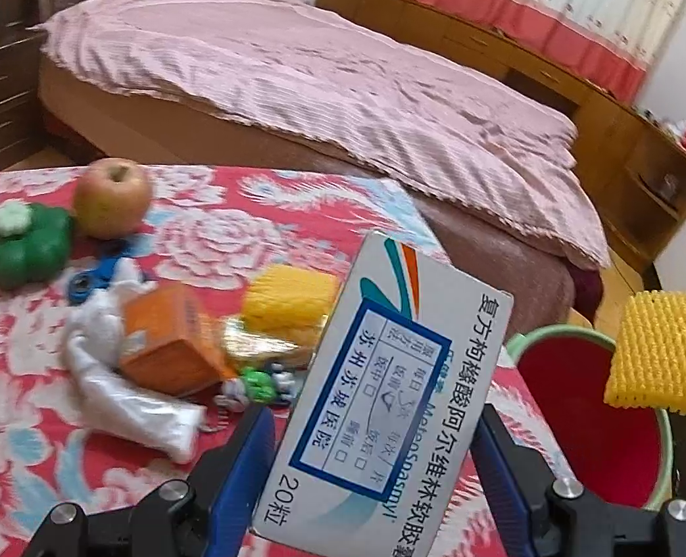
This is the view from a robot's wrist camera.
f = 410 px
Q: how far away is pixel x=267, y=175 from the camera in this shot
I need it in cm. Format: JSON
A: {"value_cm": 44.7}
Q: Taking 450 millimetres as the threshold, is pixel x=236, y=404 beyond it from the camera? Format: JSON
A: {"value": false}
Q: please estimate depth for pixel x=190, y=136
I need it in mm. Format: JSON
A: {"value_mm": 893}
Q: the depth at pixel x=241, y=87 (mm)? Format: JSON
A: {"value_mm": 872}
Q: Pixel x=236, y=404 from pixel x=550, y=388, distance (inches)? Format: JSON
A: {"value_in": 15.9}
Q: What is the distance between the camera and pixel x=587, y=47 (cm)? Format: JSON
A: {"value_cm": 230.9}
